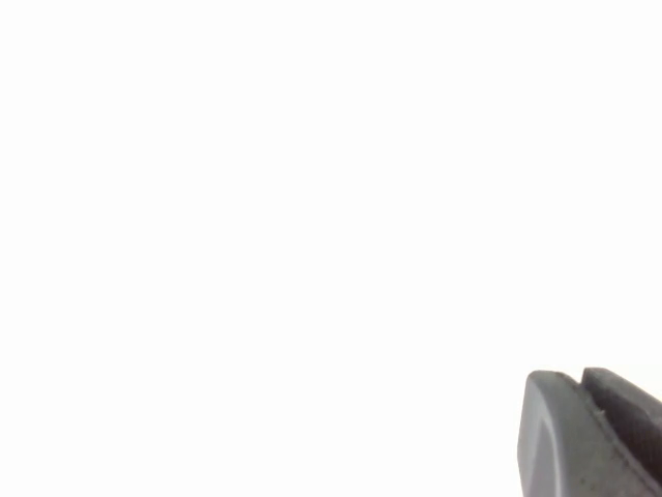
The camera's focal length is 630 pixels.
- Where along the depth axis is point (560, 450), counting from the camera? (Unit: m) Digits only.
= 0.09
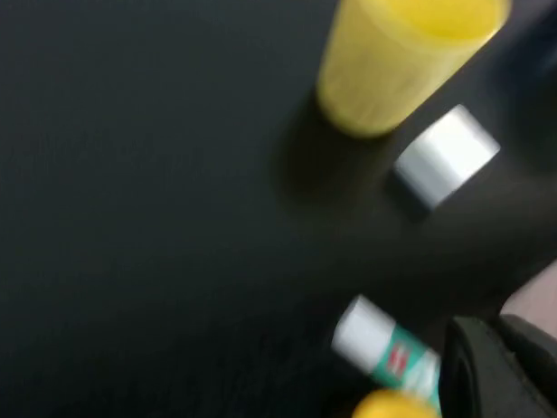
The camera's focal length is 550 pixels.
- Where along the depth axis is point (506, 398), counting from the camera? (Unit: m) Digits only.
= 0.08
